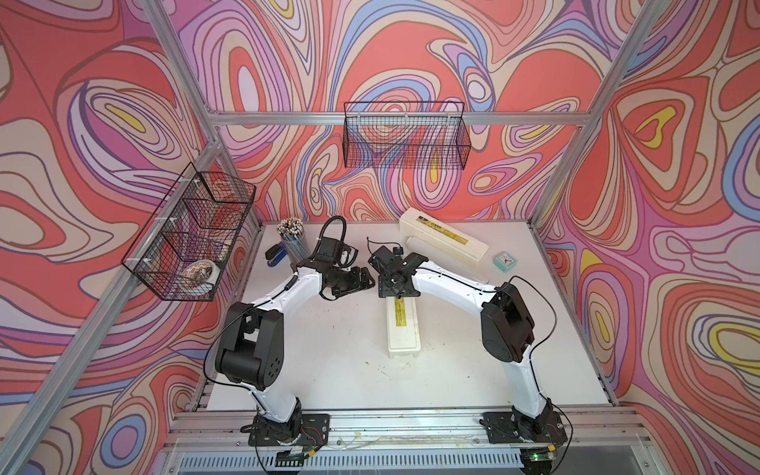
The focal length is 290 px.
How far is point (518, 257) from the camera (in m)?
1.100
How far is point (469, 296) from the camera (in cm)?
56.0
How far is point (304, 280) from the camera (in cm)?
61.6
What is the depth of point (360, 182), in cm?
111.9
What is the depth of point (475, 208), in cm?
122.4
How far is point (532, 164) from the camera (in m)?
1.068
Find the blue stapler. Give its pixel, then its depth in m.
(274, 253), 1.064 m
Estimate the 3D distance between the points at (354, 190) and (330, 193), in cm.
9.8
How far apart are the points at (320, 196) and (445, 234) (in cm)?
51.6
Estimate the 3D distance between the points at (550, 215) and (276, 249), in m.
1.077
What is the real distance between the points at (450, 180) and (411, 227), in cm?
23.8
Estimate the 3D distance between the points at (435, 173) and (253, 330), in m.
0.845
